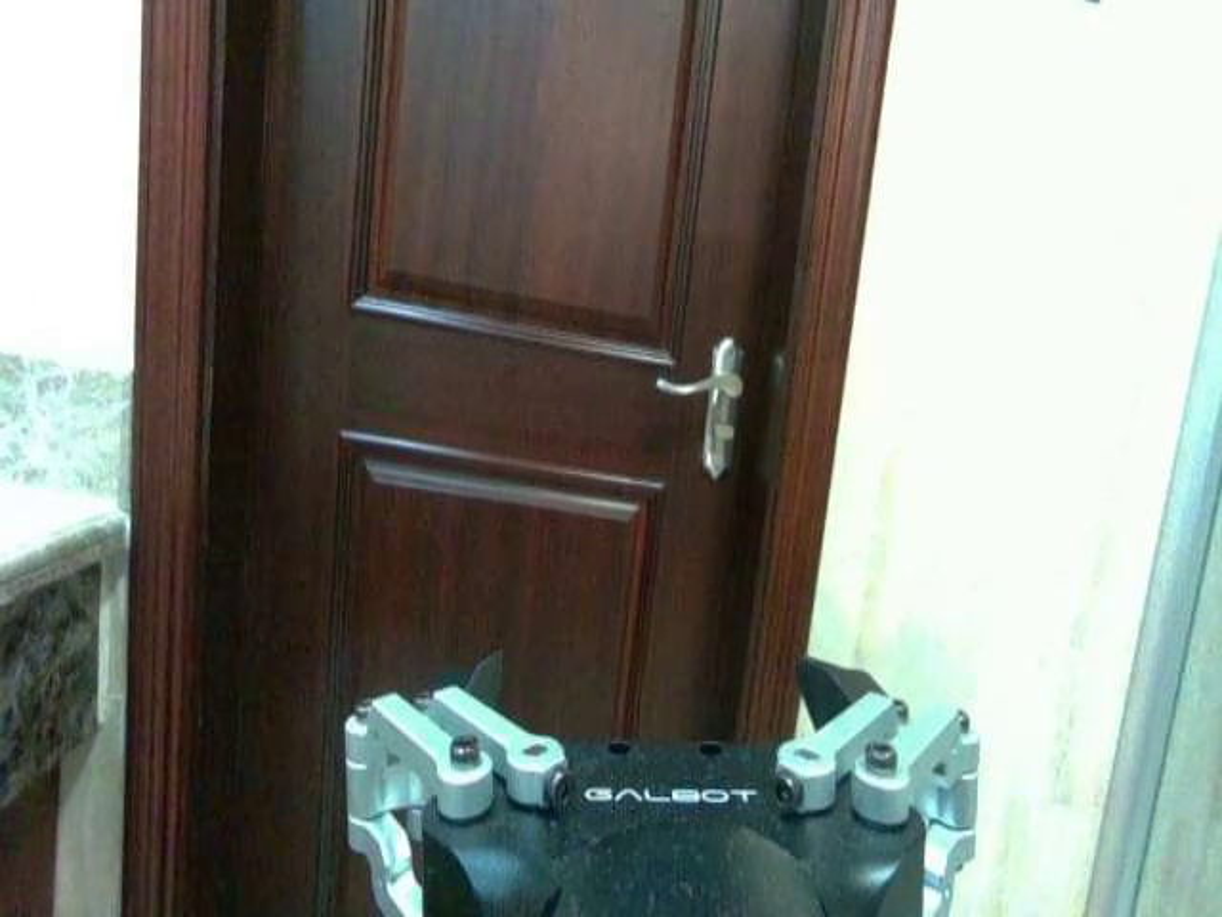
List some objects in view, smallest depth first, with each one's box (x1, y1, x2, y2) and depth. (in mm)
1. marble countertop: [0, 483, 128, 608], 587 mm
2. dark brown wooden door: [229, 0, 800, 913], 804 mm

